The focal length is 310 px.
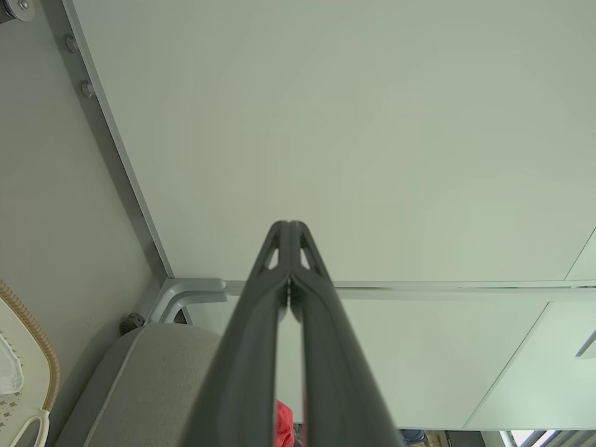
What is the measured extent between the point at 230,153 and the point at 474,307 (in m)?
0.794

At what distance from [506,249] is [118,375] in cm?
95.0

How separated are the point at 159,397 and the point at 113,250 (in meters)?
0.364

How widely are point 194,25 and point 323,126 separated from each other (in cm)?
30.0

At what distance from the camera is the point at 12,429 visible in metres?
0.362

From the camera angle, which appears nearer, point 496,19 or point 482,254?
point 496,19

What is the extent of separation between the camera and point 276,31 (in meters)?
0.516

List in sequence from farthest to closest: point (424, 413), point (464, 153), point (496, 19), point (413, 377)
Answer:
point (424, 413) → point (413, 377) → point (464, 153) → point (496, 19)

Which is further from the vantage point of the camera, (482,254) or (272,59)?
(482,254)

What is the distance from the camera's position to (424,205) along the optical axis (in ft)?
2.344

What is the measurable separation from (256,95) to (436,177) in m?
0.419

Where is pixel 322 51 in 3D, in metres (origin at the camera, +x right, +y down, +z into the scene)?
(0.045, -0.309, 0.533)

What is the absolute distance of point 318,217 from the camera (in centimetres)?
74.8

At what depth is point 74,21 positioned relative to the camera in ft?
1.660

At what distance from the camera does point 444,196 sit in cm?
69.4

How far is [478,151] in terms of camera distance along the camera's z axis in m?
0.624

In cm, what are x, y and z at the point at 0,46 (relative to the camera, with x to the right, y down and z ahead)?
(-48.3, -28.8, 42.9)

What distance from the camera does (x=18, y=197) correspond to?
472 millimetres

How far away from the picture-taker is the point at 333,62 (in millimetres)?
543

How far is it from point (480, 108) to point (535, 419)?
4.470 feet

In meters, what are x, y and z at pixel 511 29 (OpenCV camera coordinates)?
(0.357, -0.323, 0.494)

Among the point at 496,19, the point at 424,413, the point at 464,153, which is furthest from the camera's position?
the point at 424,413
